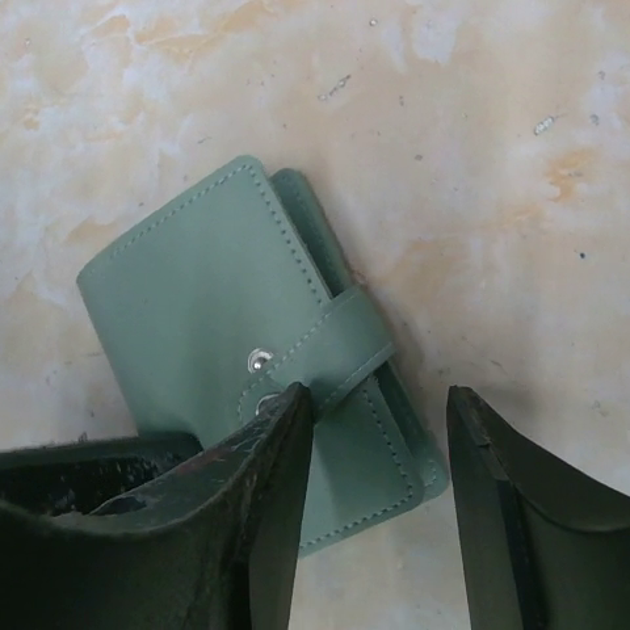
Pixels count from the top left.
<question>How far left/right must the TCP travel to sit in line with the sage-green card holder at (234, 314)?
1: 1.7 in left
2: 1.7 in right</question>
<answer>1</answer>
<question>Project the fingertip-to-sage-green card holder vector onto the approach axis: how long is it?
1: 0.9 in
2: 2.1 in
3: 1.4 in</question>
<answer>1</answer>
